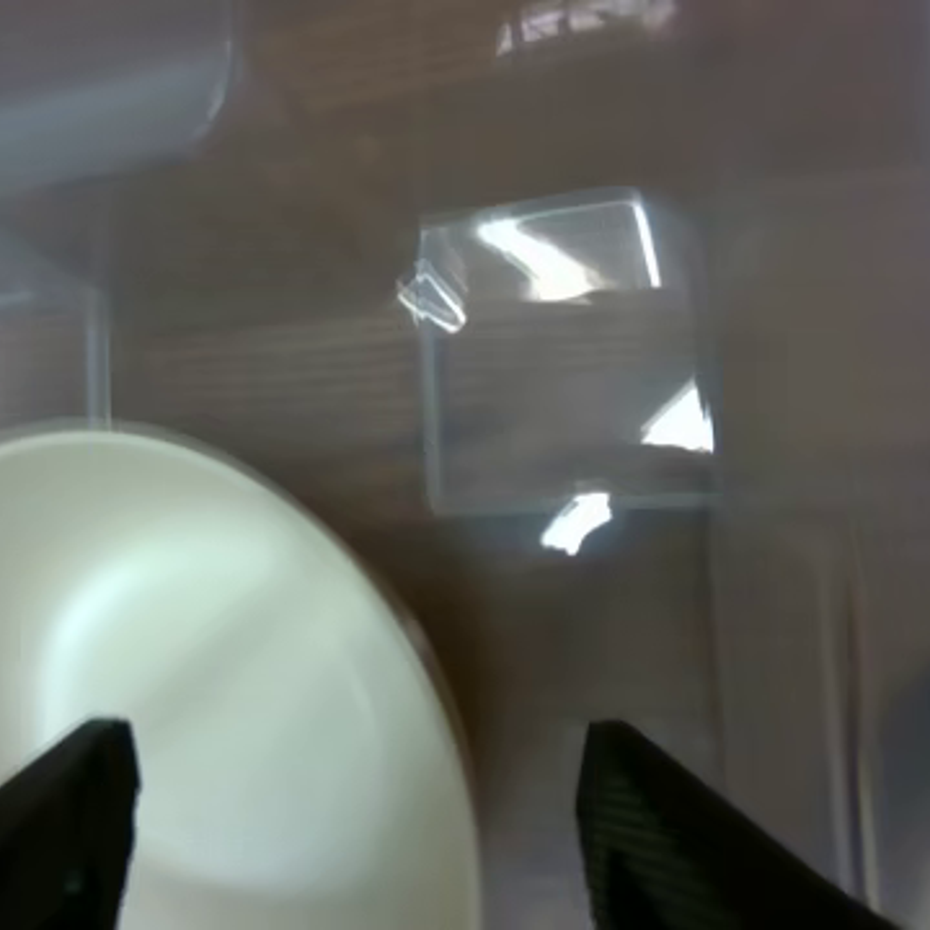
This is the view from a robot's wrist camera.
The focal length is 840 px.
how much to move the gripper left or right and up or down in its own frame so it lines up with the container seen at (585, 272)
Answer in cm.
The in-plane displacement from the gripper axis to the container seen at (585, 272) amounts to 6.0 centimetres to the right and 2.7 centimetres up.
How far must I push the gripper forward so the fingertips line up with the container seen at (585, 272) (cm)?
The approach depth from the fingertips to the container seen at (585, 272) is about 13.9 centimetres.
